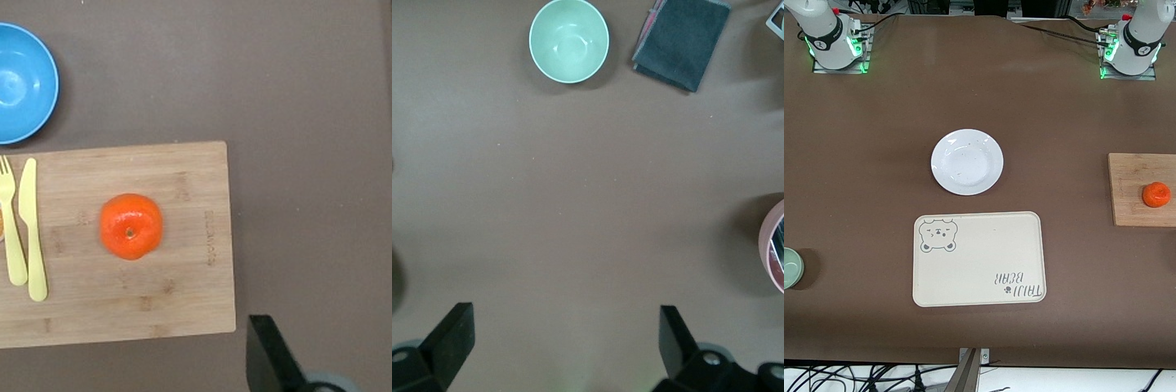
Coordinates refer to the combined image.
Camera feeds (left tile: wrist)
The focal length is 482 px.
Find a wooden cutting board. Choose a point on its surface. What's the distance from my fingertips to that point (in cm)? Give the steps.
Where the fingertips would meet: at (106, 326), depth ≈ 16.4 cm
Wooden cutting board: at (170, 300), depth ≈ 58.8 cm
Forward = object depth − fingertip depth = 58.8 − 16.4 = 42.4 cm
Right of the fingertips ≈ 5.2 cm
Down from the fingertips ≈ 12.9 cm
Distance = √(forward² + right² + down²) = √(42.4² + 5.2² + 12.9²) = 44.6 cm
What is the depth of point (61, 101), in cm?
58.9
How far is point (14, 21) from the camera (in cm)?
58.3
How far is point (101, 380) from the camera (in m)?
0.605
